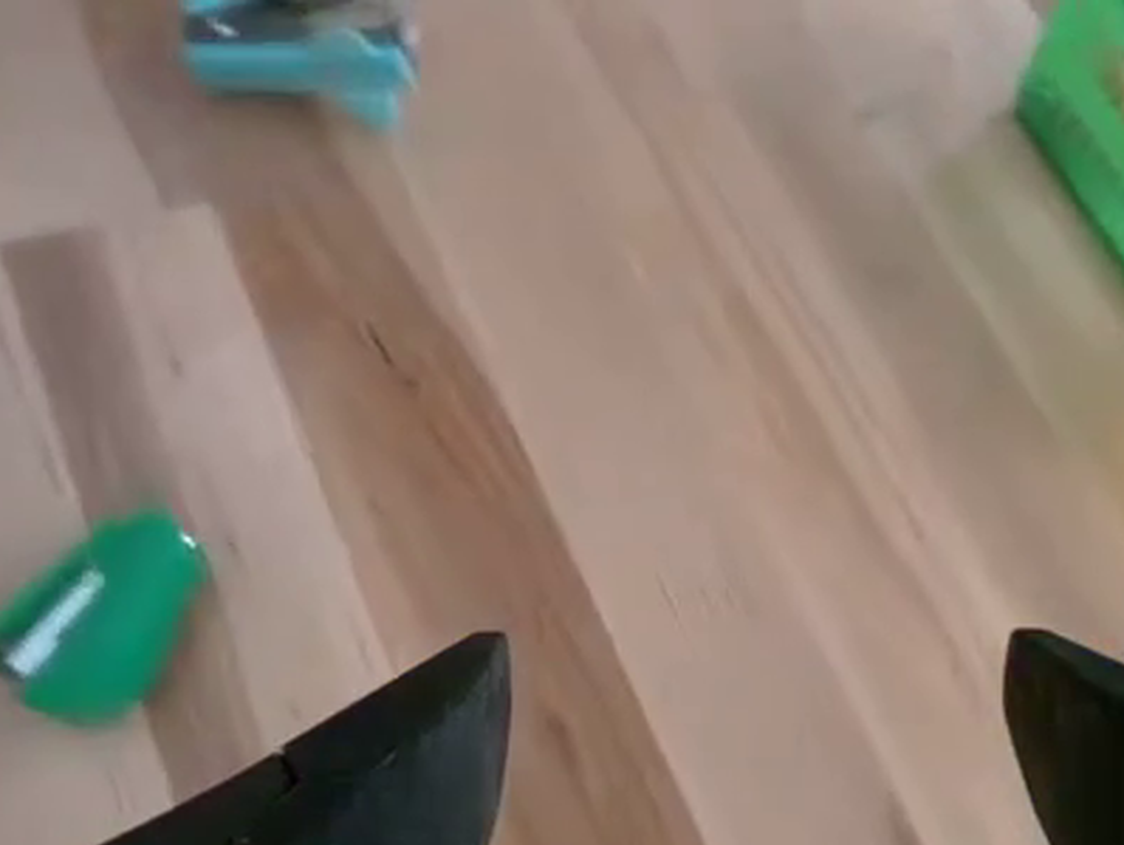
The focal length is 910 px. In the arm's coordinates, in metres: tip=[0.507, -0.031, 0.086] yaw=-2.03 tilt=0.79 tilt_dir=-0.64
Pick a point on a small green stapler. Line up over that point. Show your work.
Small green stapler: pixel (86, 614)
Going straight down, the gripper lands at: (662, 767)
Error right in the image ≈ -0.107 m
Error up in the image ≈ 0.021 m
Image right, in the arm's axes = (cos(yaw), sin(yaw)) = (cos(-2.03), sin(-2.03)) = (-0.443, -0.896)
Image up, in the arm's axes = (-sin(yaw), cos(yaw)) = (0.896, -0.443)
Move = error right · image right + error up · image up = -0.107 · (-0.443, -0.896) + 0.021 · (0.896, -0.443) = (0.066, 0.087) m
New position = tip + move = (0.507, -0.031) + (0.066, 0.087) = (0.573, 0.056) m
Length of the move = √(0.066² + 0.087²) = 0.109 m
Lined up already (within 0.02 m)? 0.109 ≥ 0.02, so no
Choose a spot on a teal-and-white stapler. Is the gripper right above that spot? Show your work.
Teal-and-white stapler: pixel (303, 52)
Going straight down, the gripper lands at: (662, 767)
Error right in the image ≈ -0.093 m
Error up in the image ≈ 0.159 m
Image right, in the arm's axes = (cos(yaw), sin(yaw)) = (cos(-2.03), sin(-2.03)) = (-0.443, -0.896)
Image up, in the arm's axes = (-sin(yaw), cos(yaw)) = (0.896, -0.443)
Move = error right · image right + error up · image up = -0.093 · (-0.443, -0.896) + 0.159 · (0.896, -0.443) = (0.184, 0.013) m
New position = tip + move = (0.507, -0.031) + (0.184, 0.013) = (0.691, -0.018) m
Length of the move = √(0.184² + 0.013²) = 0.184 m
Lined up (within 0.02 m)? 0.184 ≥ 0.02, so no
